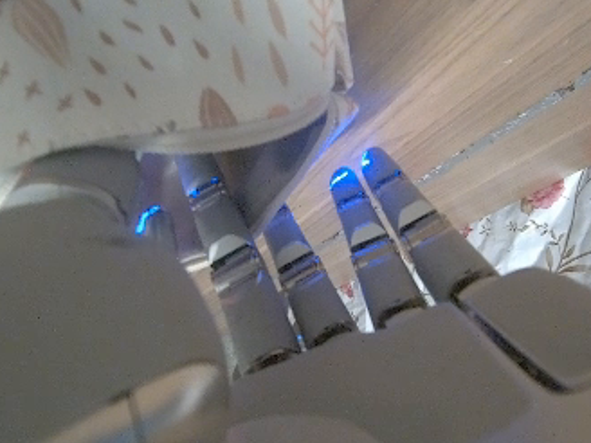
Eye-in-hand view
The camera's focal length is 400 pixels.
**Question:** Determine the distance from the surface at x=395, y=67 to the surface at x=552, y=128. Reply in plain English.
**Answer:** Roughly 19.2 cm.

**Question:** Now determine: the surface at x=15, y=8 or the surface at x=395, y=67, which is farther from the camera? Reply in plain English.
**Answer:** Probably the surface at x=395, y=67.

**Question:** What's the z-distance of the surface at x=393, y=26 from the camera? Reply in plain English.
**Answer:** Approximately 14.8 cm.

**Question:** What distance separates the surface at x=552, y=128 from the camera? Reply in plain English.
**Answer:** Roughly 29.0 cm from the viewpoint.

**Question:** Please verify whether the lens is less than 10 cm from the surface at x=496, y=126. Yes or no?
**Answer:** no

**Question:** I'm trying to figure out if the surface at x=564, y=35 or the surface at x=514, y=188 is closer to the camera. Which? Reply in plain English.
**Answer:** The closer one is the surface at x=564, y=35.

**Question:** Calculate the distance from the surface at x=15, y=8 to the surface at x=393, y=26. Reply in plain English.
**Answer:** About 11.3 cm apart.

